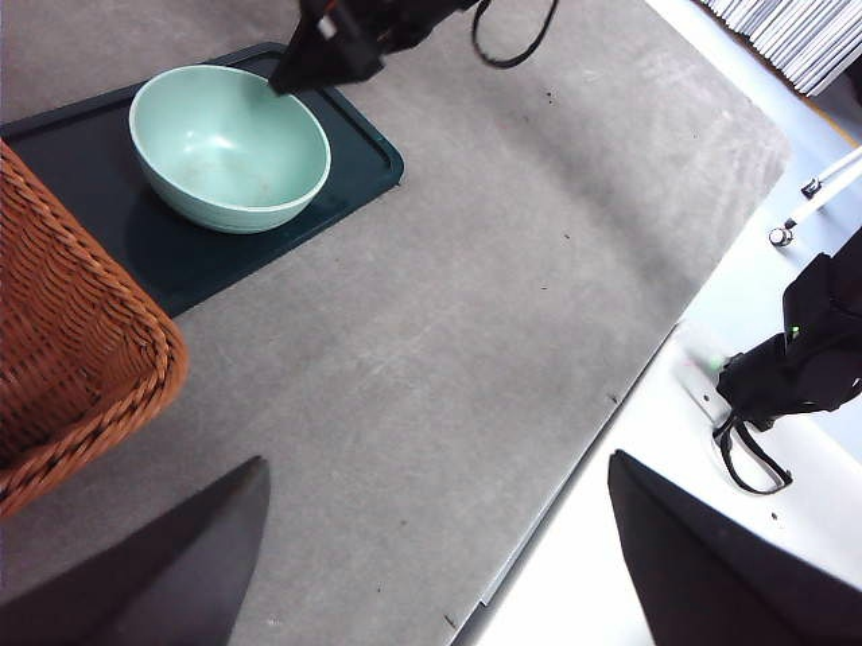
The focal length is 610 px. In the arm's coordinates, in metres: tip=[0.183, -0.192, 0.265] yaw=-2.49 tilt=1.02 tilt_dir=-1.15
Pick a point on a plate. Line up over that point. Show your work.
Plate: at (204, 257)
Where the gripper would land: below the picture
Gap right in the picture ≈ -0.083 m
Gap up in the picture ≈ 0.221 m
Picture right, in the arm's axes = (cos(yaw), sin(yaw)) = (cos(-2.49), sin(-2.49)) = (-0.795, -0.606)
Picture up, in the arm's axes = (-sin(yaw), cos(yaw)) = (0.606, -0.795)
Move = gap right × picture right + gap up × picture up = -0.083 × (-0.795, -0.606) + 0.221 × (0.606, -0.795) = (0.200, -0.125) m
New position = tip + move = (0.183, -0.192) + (0.200, -0.125) = (0.383, -0.317) m
Length of the move = √(0.200² + (-0.125)²) = 0.236 m
Lined up before the move (within 0.02 m)? 0.236 ≥ 0.02, so no
